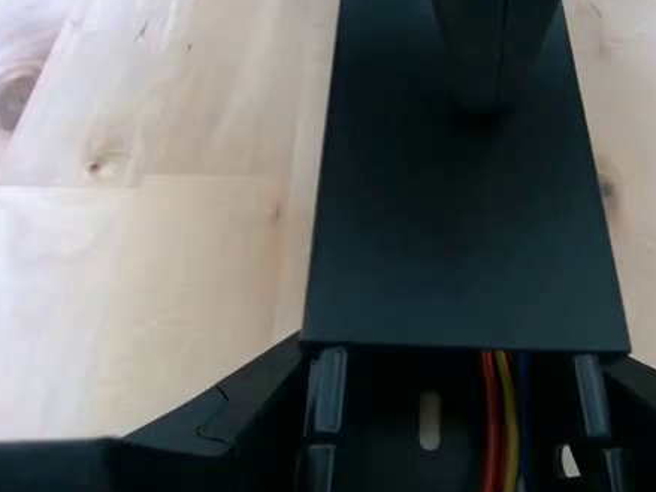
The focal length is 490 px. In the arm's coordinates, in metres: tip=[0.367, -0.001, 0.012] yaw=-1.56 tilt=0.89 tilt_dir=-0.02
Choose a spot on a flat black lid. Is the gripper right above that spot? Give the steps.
Flat black lid: at (463, 219)
Spot straight below the gripper: (444, 351)
Error right in the picture ≈ 0.000 m
Error up in the picture ≈ 0.010 m
Picture right, in the arm's axes = (cos(yaw), sin(yaw)) = (cos(-1.56), sin(-1.56)) = (0.011, -1.000)
Picture up, in the arm's axes = (-sin(yaw), cos(yaw)) = (1.000, 0.011)
Move = error right × picture right + error up × picture up = 0.000 × (0.011, -1.000) + 0.010 × (1.000, 0.011) = (0.010, 0.000) m
Target = tip + move = (0.367, -0.001) + (0.010, 0.000) = (0.377, -0.001) m
Length of the move = √(0.010² + 0.000²) = 0.010 m
Lined up (within 0.02 m)? 0.010 < 0.02, so yes
